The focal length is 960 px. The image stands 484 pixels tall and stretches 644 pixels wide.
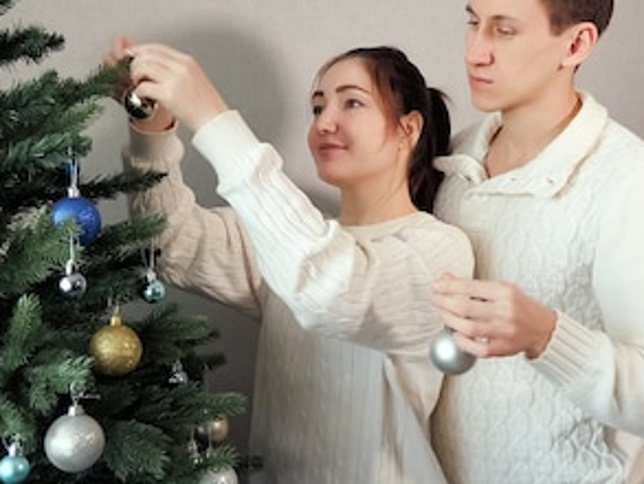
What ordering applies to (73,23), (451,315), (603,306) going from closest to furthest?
(451,315)
(603,306)
(73,23)

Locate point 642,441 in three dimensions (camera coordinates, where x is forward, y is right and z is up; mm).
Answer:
(1357, 453, -281)

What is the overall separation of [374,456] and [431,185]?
1.40 feet

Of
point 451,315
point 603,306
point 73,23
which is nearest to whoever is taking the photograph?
point 451,315

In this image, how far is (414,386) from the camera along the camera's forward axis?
52.0 inches

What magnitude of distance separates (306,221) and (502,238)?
1.14 feet

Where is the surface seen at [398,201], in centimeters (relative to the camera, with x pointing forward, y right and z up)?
(138, 11, 6)

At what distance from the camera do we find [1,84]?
1495 millimetres

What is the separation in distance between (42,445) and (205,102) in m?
0.44

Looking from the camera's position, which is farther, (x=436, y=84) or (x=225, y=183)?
(x=436, y=84)

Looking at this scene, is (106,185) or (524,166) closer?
(106,185)

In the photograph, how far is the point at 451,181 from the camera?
1.45m

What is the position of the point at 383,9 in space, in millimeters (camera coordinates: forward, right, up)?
(1673, 107, 404)

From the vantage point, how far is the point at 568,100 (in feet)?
4.45

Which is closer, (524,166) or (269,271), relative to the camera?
(269,271)

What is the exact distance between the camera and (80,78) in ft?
5.05

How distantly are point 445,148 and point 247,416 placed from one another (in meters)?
0.58

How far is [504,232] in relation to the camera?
52.0 inches

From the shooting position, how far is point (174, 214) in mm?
1294

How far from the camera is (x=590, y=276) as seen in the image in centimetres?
128

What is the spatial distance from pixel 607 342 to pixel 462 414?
312 millimetres

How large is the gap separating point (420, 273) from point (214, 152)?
0.29 metres

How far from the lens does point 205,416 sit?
3.38 ft
